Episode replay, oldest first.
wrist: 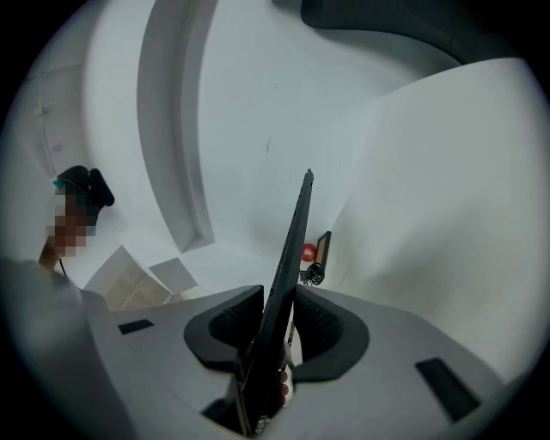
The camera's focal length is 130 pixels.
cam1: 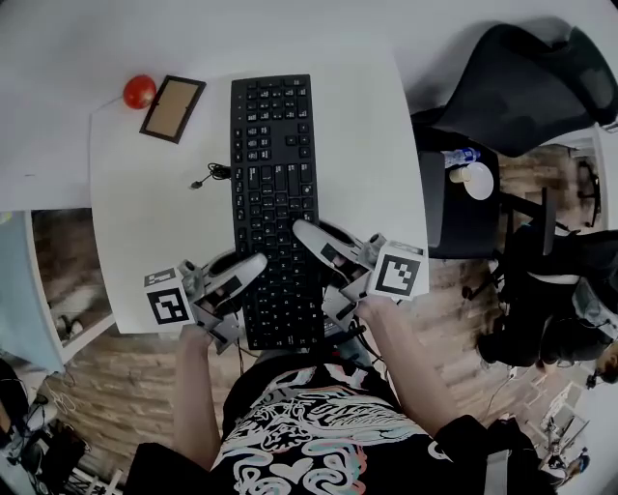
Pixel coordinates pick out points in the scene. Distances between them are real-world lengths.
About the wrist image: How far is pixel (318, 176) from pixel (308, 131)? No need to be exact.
Roughly 14 centimetres
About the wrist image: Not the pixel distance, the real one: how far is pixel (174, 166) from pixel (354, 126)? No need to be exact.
Roughly 68 centimetres
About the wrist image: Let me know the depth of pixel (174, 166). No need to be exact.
Roughly 46 centimetres
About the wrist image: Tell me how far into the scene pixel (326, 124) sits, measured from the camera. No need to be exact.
Roughly 29 centimetres
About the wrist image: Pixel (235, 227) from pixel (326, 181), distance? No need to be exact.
Roughly 43 centimetres
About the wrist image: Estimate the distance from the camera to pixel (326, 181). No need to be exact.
Roughly 38 centimetres
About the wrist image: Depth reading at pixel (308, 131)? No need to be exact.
Roughly 31 centimetres
